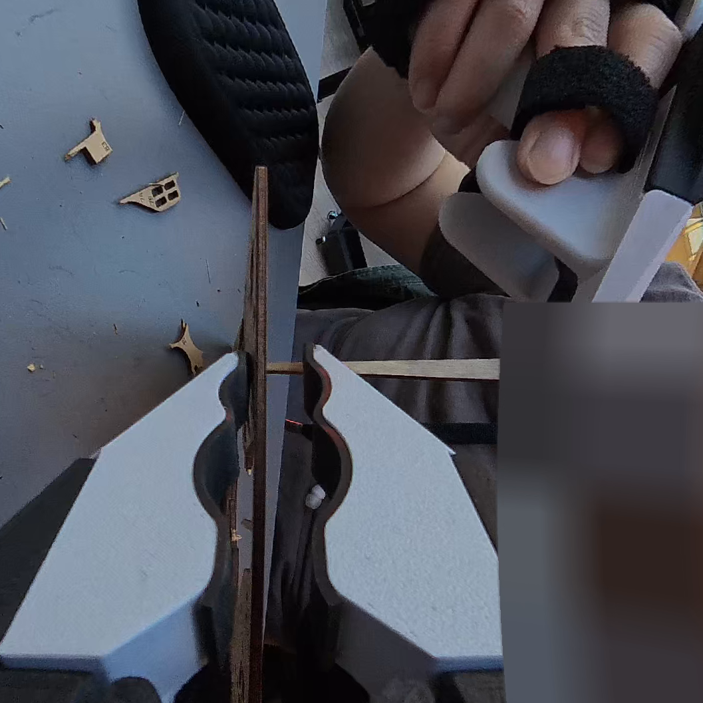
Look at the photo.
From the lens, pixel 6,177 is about 7 inches away.
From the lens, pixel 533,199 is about 7 inches away.
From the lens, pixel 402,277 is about 22 inches away.
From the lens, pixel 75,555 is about 3 inches away.
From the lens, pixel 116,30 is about 9 inches away.
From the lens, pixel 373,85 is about 14 inches away.
